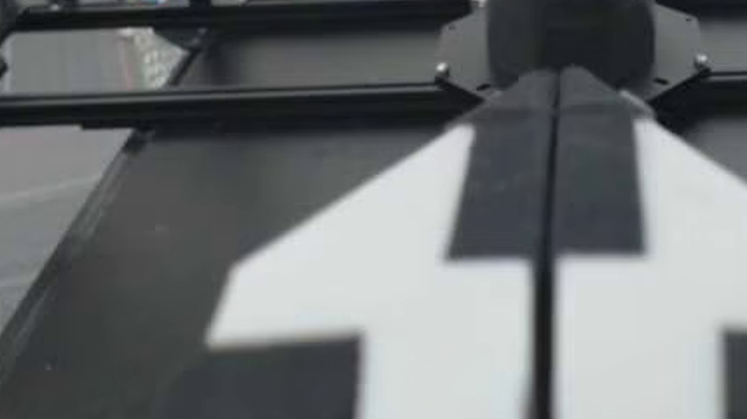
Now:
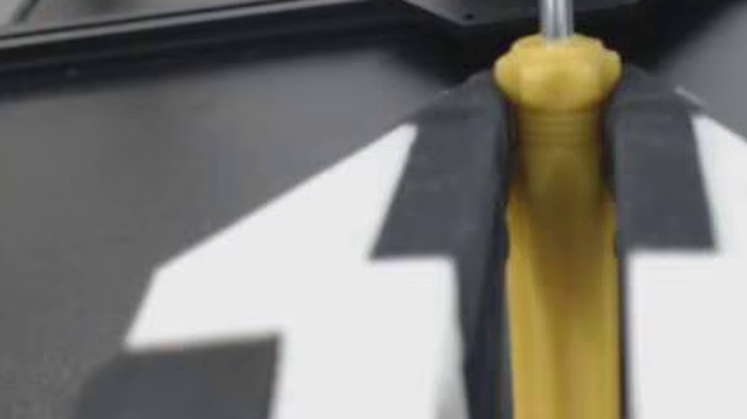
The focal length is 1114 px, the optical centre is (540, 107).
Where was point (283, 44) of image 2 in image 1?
[375, 117]
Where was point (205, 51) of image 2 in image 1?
[317, 117]
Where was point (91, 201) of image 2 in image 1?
[242, 206]
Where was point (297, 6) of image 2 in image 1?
[389, 91]
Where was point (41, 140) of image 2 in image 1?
[200, 165]
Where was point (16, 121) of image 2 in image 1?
[181, 151]
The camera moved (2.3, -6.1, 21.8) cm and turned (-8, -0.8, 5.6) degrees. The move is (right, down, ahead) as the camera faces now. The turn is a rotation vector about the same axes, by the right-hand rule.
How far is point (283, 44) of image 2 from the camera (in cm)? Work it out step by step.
Match in image 1: (375, 117)
Lens distortion: small
Without the rotation = (375, 117) rotated by (8, 0.8, -5.6) degrees = (384, -24)
Parallax in x = 384 − 283 = 101 px
Pixels from centre = 384 − 540 = -156 px
Depth = (focal length × move right − pixels from centre × move ahead) ÷ parallax = (1114 × 2.3 − (-156) × 21.8) ÷ 101 = (2562.2 − (-3400.8)) ÷ 101 = 5963 ÷ 101 = 59.0 cm
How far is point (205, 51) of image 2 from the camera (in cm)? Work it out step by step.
Match in image 1: (317, 117)
Lens distortion: small
Without the rotation = (317, 117) rotated by (8, 0.8, -5.6) degrees = (326, -18)
Parallax in x = 326 − 205 = 121 px
Pixels from centre = 326 − 540 = -214 px
Depth = (focal length × move right − pixels from centre × move ahead) ÷ parallax = (1114 × 2.3 − (-214) × 21.8) ÷ 121 = (2562.2 − (-4665.2)) ÷ 121 = 7227.4 ÷ 121 = 59.7 cm
